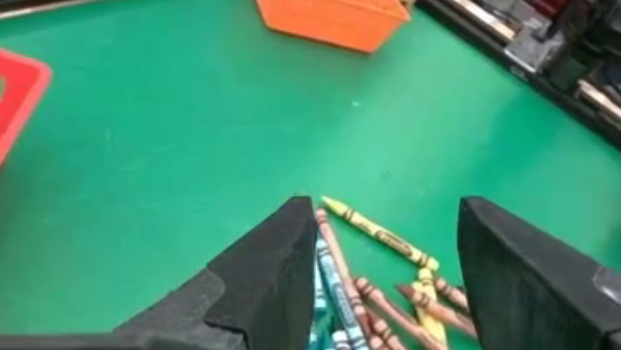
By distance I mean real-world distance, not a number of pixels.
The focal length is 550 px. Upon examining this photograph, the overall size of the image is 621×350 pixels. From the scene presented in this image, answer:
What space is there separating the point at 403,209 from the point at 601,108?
456 millimetres

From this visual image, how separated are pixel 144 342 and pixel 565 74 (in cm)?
76.2

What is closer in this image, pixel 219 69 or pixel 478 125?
pixel 219 69

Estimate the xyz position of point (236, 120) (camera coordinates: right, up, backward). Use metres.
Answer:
(-0.054, 0.041, -0.408)

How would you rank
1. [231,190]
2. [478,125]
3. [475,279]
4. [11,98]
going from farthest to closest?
[478,125]
[231,190]
[11,98]
[475,279]

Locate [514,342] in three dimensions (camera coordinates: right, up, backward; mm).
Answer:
(30, -24, -81)

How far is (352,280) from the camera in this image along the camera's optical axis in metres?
0.338

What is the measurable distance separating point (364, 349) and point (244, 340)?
0.861 feet

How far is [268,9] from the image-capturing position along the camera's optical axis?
50.6 centimetres

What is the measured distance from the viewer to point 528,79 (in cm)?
72.0

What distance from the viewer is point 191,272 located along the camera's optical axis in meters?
0.302

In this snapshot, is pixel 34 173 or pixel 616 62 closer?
pixel 34 173

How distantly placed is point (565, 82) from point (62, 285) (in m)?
0.653

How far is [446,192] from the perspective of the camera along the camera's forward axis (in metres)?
0.464

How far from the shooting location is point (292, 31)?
52.7 centimetres

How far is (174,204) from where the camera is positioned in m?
0.328

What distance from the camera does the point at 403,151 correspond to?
47.8 centimetres

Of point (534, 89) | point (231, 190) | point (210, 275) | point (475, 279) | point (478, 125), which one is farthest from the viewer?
point (534, 89)

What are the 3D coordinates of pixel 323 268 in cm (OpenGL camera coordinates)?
(0.8, -5.5, -33.6)

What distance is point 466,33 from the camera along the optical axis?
0.738 meters

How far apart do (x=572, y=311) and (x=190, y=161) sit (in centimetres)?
31.4

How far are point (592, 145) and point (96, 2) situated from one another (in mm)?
588
